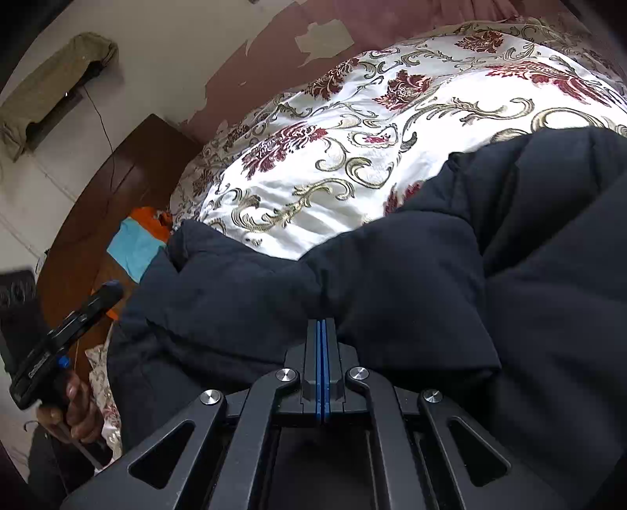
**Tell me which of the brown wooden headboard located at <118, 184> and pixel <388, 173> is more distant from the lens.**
the brown wooden headboard located at <118, 184>

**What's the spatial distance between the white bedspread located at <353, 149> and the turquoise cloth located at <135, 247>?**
approximately 35.2 inches

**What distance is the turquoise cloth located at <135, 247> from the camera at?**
approximately 29.8 inches

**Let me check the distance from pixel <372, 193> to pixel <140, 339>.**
approximately 11.5 inches

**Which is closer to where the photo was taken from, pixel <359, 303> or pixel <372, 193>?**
pixel <359, 303>

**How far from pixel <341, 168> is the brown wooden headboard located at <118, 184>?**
approximately 45.3 inches

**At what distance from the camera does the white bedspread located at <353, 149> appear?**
approximately 11.3 inches

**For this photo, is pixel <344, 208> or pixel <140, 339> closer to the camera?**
pixel <140, 339>

